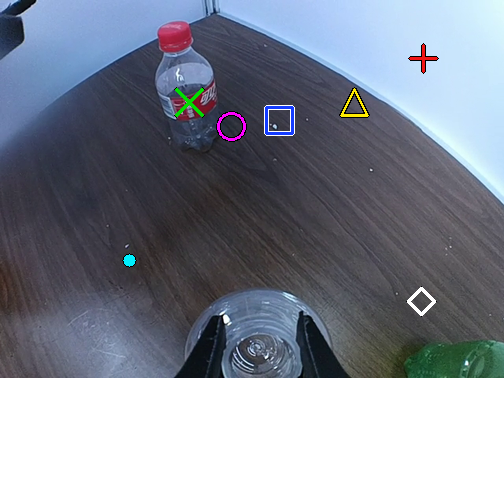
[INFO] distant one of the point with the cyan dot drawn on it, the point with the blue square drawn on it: the point with the blue square drawn on it
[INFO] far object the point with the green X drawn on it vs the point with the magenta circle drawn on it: the point with the magenta circle drawn on it
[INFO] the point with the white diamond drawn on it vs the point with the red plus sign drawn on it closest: the point with the white diamond drawn on it
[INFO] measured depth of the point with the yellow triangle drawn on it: 0.378 m
